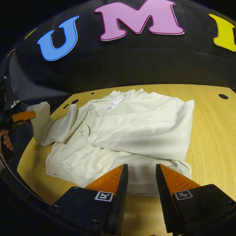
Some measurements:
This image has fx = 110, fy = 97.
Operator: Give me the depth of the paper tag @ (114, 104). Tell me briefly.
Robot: I'd estimate 47.7cm.
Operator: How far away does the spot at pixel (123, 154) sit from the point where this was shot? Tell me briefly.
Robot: I'd say 22.8cm.
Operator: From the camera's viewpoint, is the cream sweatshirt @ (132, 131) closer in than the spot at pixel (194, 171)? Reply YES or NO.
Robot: NO.
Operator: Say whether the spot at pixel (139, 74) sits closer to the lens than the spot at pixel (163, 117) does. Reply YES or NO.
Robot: NO.
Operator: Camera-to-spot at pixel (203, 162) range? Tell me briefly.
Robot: The depth is 16.3cm.
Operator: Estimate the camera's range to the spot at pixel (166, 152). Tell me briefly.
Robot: The camera is 19.0cm from the spot at pixel (166, 152).
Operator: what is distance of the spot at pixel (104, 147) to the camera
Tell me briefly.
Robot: The depth is 26.4cm.
